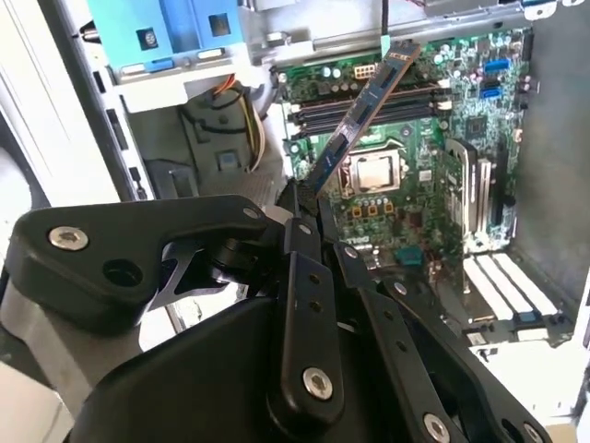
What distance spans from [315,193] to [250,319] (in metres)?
0.09

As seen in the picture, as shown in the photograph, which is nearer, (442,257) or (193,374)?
(193,374)

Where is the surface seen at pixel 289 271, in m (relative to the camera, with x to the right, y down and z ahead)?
(-0.001, 0.013, 0.091)

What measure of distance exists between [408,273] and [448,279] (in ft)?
0.20

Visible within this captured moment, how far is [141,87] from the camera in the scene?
22.6cm

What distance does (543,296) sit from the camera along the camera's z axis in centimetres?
36.7

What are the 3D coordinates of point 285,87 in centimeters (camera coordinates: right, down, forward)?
(-0.9, -13.3, 36.3)

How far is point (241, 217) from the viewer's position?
0.361 ft

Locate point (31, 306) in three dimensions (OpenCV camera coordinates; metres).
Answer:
(-0.047, 0.015, 0.065)

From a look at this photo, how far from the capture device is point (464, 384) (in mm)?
86

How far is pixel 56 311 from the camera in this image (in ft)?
0.21

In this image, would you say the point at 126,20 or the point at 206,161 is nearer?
the point at 126,20

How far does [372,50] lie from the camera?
1.167ft

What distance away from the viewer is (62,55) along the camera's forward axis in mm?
211

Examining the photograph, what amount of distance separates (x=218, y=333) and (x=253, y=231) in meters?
0.04

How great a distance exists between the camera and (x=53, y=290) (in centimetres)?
6.3

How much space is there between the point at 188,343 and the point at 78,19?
22.5cm

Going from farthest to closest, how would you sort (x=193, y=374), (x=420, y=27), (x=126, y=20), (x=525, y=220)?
1. (x=525, y=220)
2. (x=420, y=27)
3. (x=126, y=20)
4. (x=193, y=374)

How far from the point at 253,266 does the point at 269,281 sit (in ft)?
0.05

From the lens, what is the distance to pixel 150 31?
20.9 centimetres

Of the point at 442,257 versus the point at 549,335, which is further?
the point at 442,257

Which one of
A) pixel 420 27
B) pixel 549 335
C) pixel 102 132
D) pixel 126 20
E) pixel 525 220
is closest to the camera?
pixel 126 20
